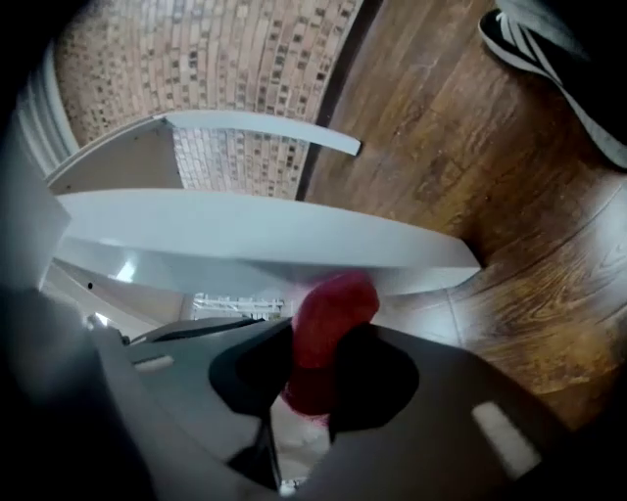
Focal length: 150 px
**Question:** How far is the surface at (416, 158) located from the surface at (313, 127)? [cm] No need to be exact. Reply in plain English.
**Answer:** About 33 cm apart.

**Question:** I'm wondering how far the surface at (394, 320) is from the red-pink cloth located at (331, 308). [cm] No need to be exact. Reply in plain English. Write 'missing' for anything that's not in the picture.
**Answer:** ~32 cm

